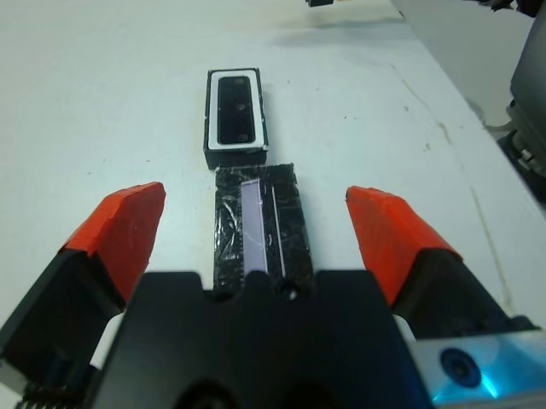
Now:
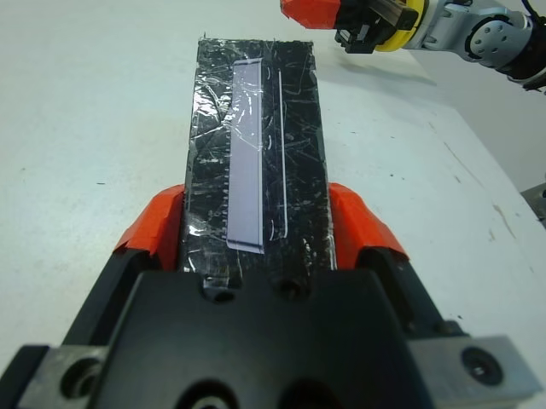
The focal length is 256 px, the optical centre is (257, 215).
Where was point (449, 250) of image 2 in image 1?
[383, 164]
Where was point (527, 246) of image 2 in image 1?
[463, 151]
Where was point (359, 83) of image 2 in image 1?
[328, 42]
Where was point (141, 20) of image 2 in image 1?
[148, 38]
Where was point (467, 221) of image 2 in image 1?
[406, 141]
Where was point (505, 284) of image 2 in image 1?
[429, 180]
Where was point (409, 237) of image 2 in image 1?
[351, 159]
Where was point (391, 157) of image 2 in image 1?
[348, 102]
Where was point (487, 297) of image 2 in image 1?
[409, 191]
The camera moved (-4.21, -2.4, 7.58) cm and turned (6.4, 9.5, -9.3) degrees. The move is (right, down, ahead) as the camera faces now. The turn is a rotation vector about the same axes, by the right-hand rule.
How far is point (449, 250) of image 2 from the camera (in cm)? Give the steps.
In image 1: (383, 164)
Lens distortion: small
Corrected for the turn = (383, 164) rotated by (-6.4, -9.5, 9.3) degrees = (337, 212)
Parallax in x = 337 - 449 = -112 px
Pixels from centre = 337 - 257 = 80 px
Depth = (focal length × move right - pixels from centre × move ahead) / parallax = (256 × (-4.21) - 80 × 7.58) / (-112) = (-1077.76 - 606.4) / (-112) = -1684.16 / (-112) = 15.0 cm
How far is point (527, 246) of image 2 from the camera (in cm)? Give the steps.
In image 1: (463, 151)
Lens distortion: too large to triangulate
Estimated depth ≈ 16.8 cm
